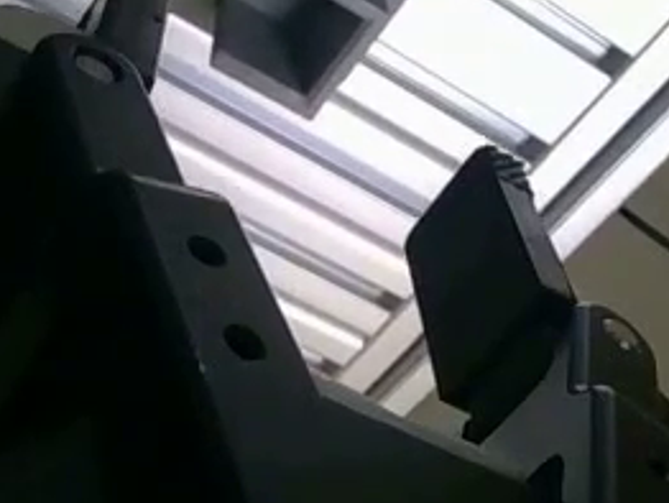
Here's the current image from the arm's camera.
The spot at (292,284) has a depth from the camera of 37.1 cm.
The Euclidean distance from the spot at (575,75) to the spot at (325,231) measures 10.0 cm.
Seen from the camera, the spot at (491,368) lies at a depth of 13.0 cm.
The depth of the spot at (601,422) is 9.9 cm.
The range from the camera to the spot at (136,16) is 12.3 cm.
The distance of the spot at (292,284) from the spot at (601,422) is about 27.6 cm.
